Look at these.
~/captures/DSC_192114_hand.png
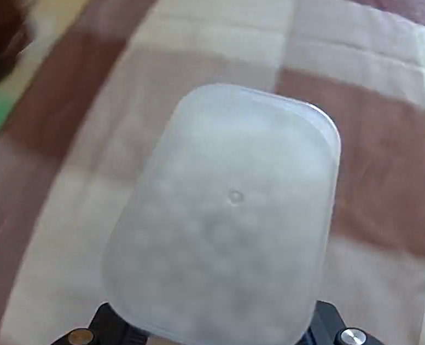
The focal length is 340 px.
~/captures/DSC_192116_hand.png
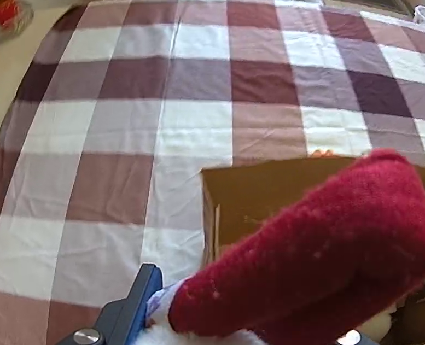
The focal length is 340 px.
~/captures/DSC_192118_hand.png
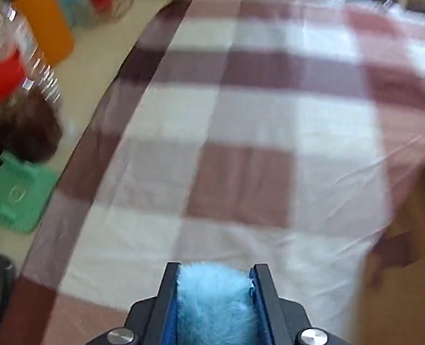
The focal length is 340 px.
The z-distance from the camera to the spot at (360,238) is 27.8 cm.
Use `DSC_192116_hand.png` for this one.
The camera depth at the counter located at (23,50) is 49.5 cm.
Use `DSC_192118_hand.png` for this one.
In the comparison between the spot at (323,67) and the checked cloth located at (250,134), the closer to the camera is the checked cloth located at (250,134).
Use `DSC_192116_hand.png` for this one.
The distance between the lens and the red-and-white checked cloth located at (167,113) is 46.4 cm.
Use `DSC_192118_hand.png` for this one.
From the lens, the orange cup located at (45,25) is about 47.0 cm away.
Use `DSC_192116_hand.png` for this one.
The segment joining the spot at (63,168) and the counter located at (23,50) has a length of 27.2 cm.
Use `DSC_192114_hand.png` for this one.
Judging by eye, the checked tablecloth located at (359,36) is 22.6 cm from the camera.
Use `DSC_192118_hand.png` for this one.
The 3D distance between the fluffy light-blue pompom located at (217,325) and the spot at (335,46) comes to 49.0 cm.
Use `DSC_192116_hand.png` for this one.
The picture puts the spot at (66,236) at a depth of 35.3 cm.
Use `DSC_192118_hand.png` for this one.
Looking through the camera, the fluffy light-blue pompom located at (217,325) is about 9.2 cm away.
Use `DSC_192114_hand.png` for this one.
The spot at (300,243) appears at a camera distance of 7.8 cm.
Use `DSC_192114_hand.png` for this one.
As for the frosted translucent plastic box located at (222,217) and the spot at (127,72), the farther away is the spot at (127,72).
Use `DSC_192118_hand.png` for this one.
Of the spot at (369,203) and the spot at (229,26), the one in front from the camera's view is the spot at (369,203).
